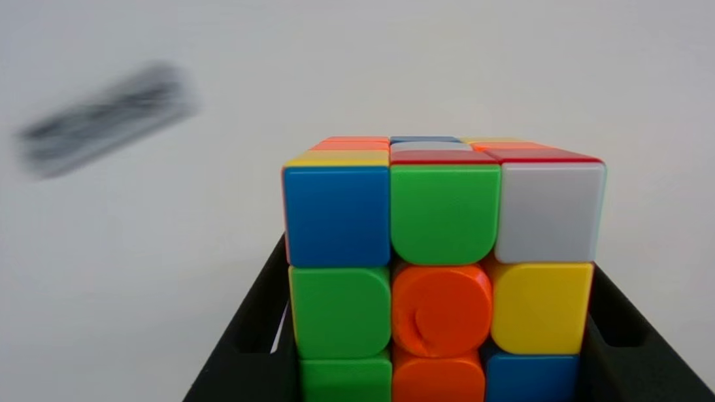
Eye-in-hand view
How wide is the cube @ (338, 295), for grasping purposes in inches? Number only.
0.7
